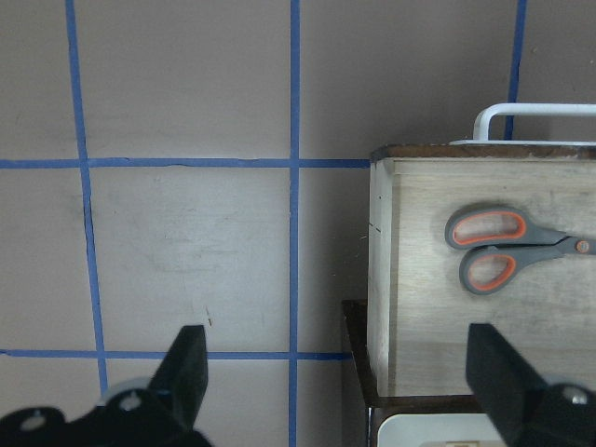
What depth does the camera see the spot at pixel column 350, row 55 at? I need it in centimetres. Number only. 46.7
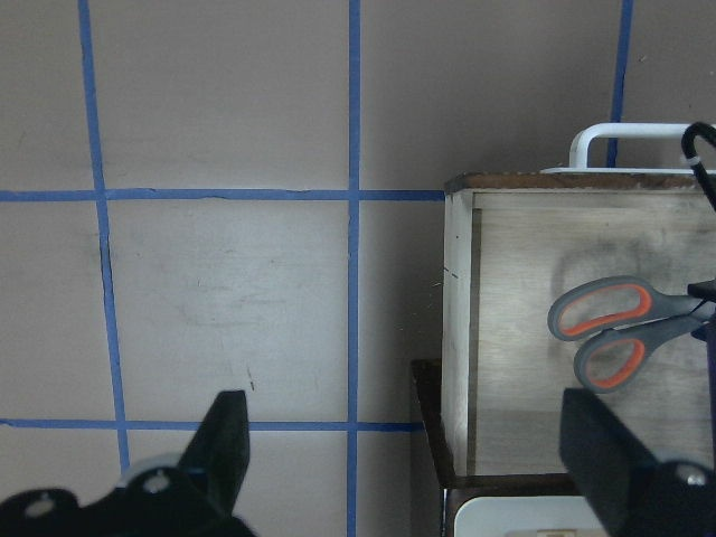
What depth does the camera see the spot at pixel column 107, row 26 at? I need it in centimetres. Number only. 45.9
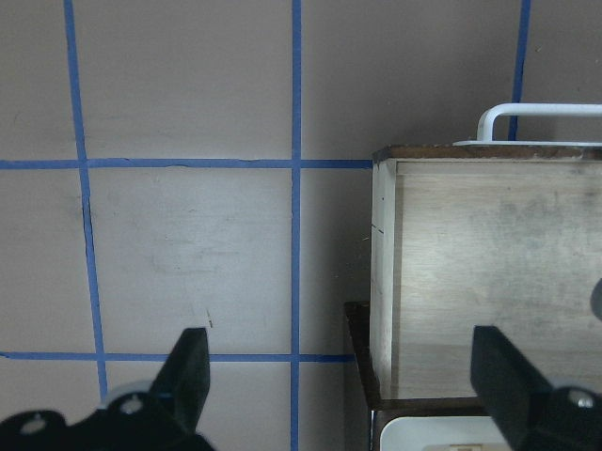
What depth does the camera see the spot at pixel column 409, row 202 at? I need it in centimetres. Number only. 38.1
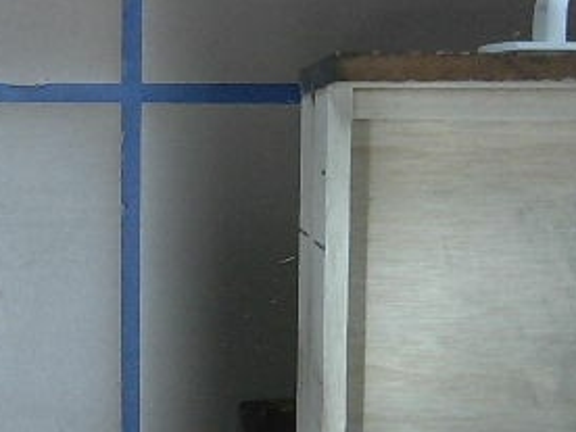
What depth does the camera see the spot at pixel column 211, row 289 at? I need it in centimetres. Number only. 50.3
